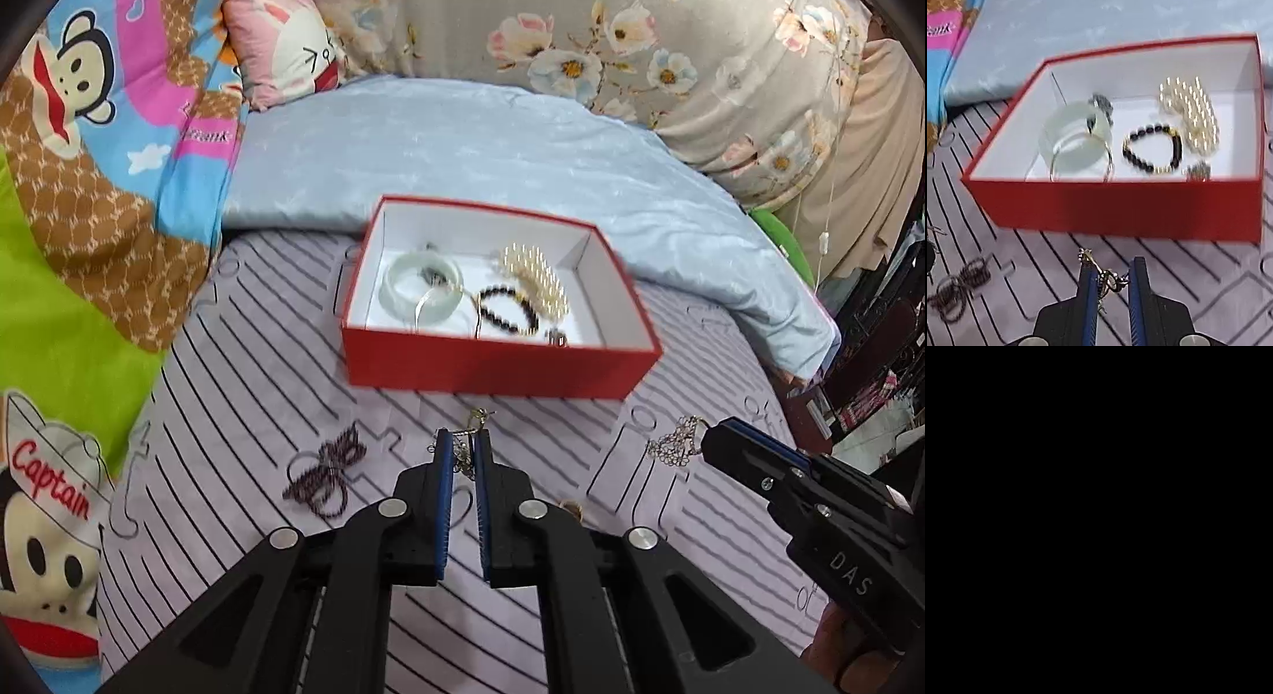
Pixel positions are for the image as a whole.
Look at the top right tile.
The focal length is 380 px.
### Width of the open red box at (1124, 209) please. Give it in cm. Answer in JSON.
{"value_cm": 24.5}

